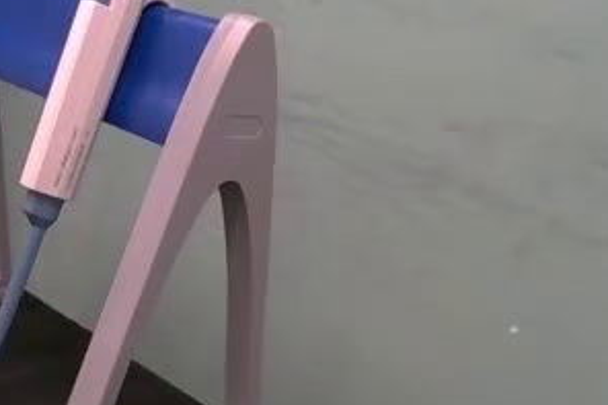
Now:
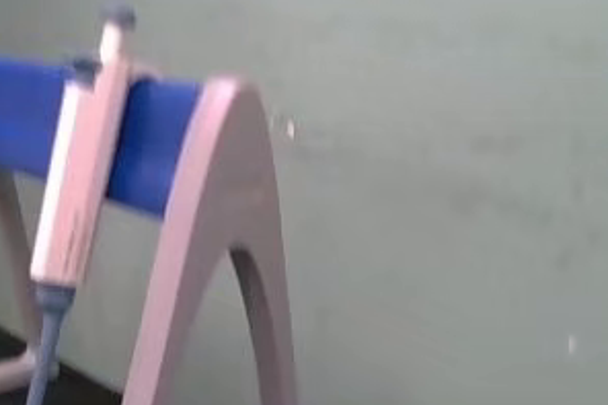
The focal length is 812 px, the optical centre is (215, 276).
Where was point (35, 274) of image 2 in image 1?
[26, 183]
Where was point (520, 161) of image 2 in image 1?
[492, 148]
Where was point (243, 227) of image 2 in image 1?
[238, 163]
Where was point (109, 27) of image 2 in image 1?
out of view
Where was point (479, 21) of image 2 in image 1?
[473, 7]
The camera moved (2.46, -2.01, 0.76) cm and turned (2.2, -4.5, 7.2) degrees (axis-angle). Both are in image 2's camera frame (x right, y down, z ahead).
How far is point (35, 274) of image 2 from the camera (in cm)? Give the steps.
Same point in image 1: (26, 183)
Lens distortion: small
Corrected for the turn = (26, 183) rotated by (-2.2, 4.5, -7.2) degrees = (85, 236)
Parallax in x = 85 − 35 = 50 px
Pixels from centre = 85 − 215 = -130 px
Depth = (focal length × move right − pixels from centre × move ahead) / parallax = (812 × 2.46 − (-130) × 0.76) / 50 = (1997.52 − (-98.8)) / 50 = 2096.32 / 50 = 41.9 cm
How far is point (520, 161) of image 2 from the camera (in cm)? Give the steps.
Same point in image 1: (492, 148)
Lens distortion: small
Corrected for the turn = (492, 148) rotated by (-2.2, 4.5, -7.2) degrees = (546, 138)
Parallax in x = 546 − 520 = 26 px
Pixels from centre = 546 − 215 = 331 px
Depth = (focal length × move right − pixels from centre × move ahead) / parallax = (812 × 2.46 − 331 × 0.76) / 26 = (1997.52 − 251.56) / 26 = 1745.96 / 26 = 67.2 cm
